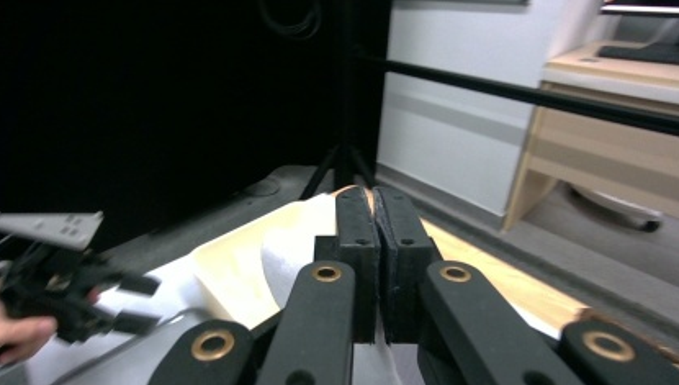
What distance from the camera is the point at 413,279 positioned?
0.249 feet

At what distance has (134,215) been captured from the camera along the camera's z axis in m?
1.358

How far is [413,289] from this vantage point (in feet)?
0.251

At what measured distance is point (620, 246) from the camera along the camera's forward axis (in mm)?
1480

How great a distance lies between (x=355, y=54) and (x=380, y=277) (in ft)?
4.983

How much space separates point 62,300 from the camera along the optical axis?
0.323m

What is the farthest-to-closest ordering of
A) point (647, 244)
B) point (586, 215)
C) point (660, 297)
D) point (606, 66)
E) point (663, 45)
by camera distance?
point (586, 215), point (647, 244), point (663, 45), point (660, 297), point (606, 66)

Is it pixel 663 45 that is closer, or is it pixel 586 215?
pixel 663 45

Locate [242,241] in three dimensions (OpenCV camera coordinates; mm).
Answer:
(-139, 71, 512)

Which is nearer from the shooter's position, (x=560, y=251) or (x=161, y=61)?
(x=161, y=61)

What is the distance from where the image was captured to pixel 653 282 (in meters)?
1.311

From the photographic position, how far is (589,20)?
1.322 m

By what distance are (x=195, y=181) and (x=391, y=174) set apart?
100.8 cm

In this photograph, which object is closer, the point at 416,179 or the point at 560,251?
the point at 560,251

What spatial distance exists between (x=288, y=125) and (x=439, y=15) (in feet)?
2.545

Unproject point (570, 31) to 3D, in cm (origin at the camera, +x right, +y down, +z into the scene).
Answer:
(81.0, -56.3, 124.2)

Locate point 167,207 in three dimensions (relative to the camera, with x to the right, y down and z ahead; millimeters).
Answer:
(-693, 59, 1428)

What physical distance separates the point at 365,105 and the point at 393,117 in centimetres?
26.5

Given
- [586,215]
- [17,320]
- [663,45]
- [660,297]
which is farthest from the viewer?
[586,215]

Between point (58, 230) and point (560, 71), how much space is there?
1.395 m

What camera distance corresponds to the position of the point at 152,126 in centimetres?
125.5

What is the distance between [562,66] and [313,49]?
3.115ft

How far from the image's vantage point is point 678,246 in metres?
1.475
